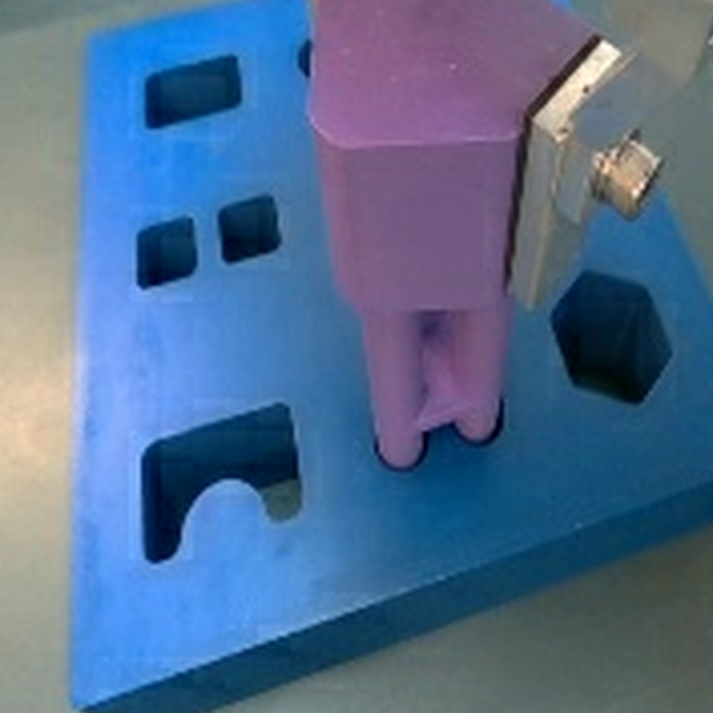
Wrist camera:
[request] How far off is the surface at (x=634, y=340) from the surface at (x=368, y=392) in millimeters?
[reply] 107 millimetres
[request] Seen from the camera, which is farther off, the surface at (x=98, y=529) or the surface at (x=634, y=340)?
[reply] The surface at (x=634, y=340)
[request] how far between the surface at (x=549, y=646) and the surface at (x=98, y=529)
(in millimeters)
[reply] 156 millimetres
